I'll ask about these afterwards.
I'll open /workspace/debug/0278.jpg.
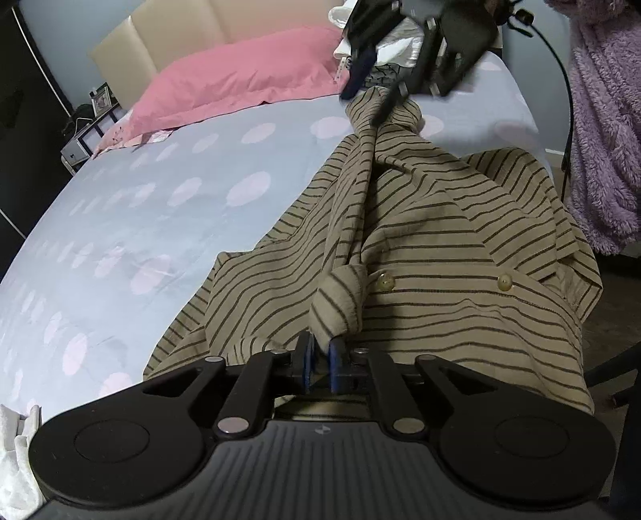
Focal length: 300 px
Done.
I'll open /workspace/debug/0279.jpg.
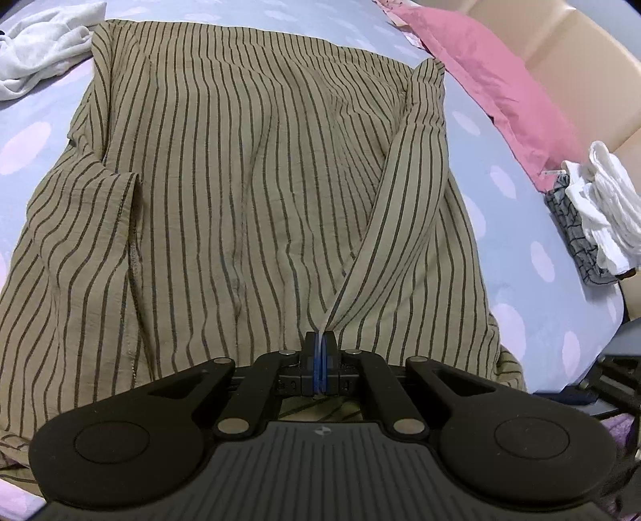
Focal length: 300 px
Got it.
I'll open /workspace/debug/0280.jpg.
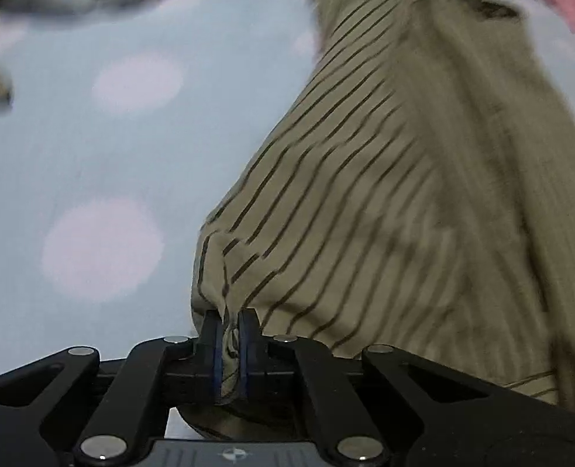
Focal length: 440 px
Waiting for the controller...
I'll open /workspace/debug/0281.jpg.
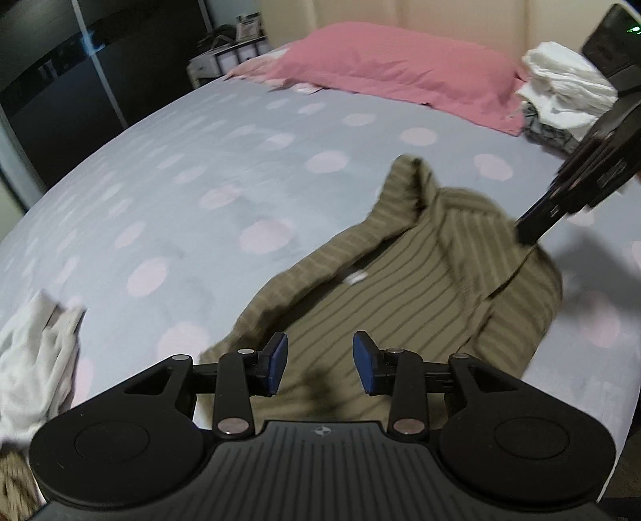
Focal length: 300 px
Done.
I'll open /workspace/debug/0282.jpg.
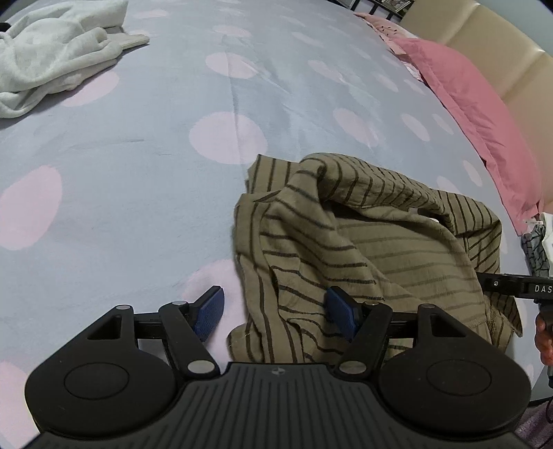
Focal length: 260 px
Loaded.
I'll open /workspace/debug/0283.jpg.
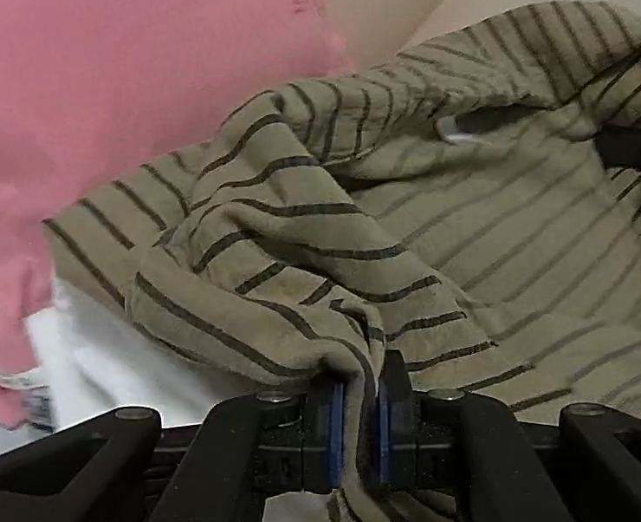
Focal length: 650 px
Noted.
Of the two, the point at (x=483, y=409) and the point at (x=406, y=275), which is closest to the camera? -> point at (x=483, y=409)
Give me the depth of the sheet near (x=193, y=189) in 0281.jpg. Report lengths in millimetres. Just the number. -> 494
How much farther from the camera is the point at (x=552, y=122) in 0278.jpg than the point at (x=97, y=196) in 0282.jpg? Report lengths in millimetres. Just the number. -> 586
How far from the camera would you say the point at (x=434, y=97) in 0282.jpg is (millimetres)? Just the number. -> 583
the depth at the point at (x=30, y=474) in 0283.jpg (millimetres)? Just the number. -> 80
